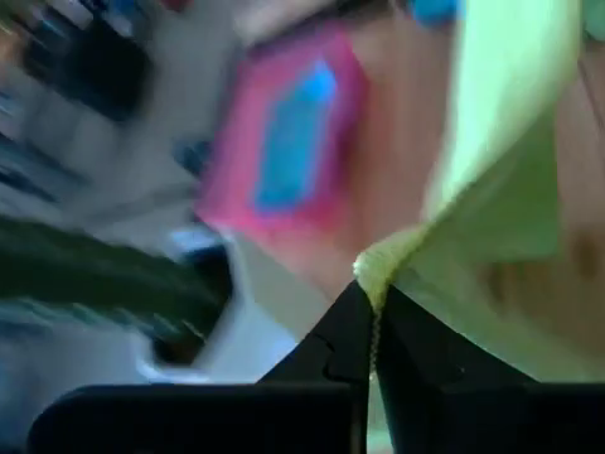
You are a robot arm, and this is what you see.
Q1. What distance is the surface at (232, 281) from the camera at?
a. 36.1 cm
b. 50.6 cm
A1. a.

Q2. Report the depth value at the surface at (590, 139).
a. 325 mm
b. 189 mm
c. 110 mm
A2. a.

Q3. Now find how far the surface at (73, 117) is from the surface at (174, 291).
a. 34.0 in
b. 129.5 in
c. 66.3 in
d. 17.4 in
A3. b.

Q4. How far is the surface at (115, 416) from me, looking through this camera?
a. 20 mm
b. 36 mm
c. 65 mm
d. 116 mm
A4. b.

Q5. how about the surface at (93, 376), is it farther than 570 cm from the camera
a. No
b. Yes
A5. a.

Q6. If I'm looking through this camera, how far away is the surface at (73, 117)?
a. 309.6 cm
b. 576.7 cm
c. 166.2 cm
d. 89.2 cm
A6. a.

